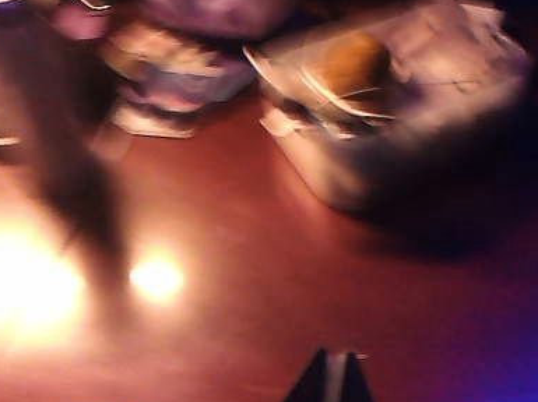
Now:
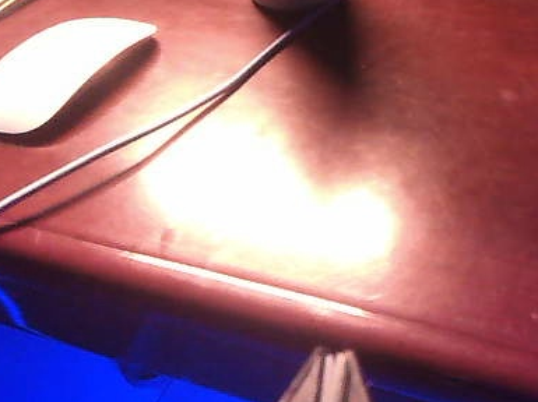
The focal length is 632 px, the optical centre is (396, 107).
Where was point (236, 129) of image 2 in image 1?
[48, 309]
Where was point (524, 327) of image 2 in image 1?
[251, 399]
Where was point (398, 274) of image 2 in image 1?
[177, 388]
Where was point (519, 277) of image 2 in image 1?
[247, 369]
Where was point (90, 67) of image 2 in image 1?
out of view
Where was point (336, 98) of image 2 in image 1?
[117, 266]
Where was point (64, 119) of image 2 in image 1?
out of view
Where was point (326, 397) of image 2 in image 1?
on the gripper
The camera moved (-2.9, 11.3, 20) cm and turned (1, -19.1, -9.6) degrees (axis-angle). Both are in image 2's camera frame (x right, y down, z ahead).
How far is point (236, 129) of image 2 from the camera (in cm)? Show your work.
In image 1: (48, 309)
Lens distortion: small
With the camera's turn undone = (48, 309) rotated by (-1, 19.1, 9.6) degrees = (261, 259)
Disparity in y = 259 - 129 = 130 px
Pixels from centre = 259 - 107 = 152 px
Depth = (focal length · move down - pixels from centre · move ahead) / disparity = (632 · 11.3 - 152 · 20) / 130 = (7141.6 - 3040) / 130 = 4101.6 / 130 = 31.6 cm
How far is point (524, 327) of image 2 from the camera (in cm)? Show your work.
In image 1: (251, 399)
Lens distortion: small
With the camera's turn undone = (251, 399) rotated by (-1, 19.1, 9.6) degrees = (417, 393)
Disparity in x = 417 - 524 = -107 px
Pixels from centre = 417 - 396 = 21 px
Depth = (focal length · move right - pixels from centre · move ahead) / disparity = (632 · (-2.9) - 21 · 20) / (-107) = (-1832.8 - 420) / (-107) = -2252.8 / (-107) = 21.1 cm
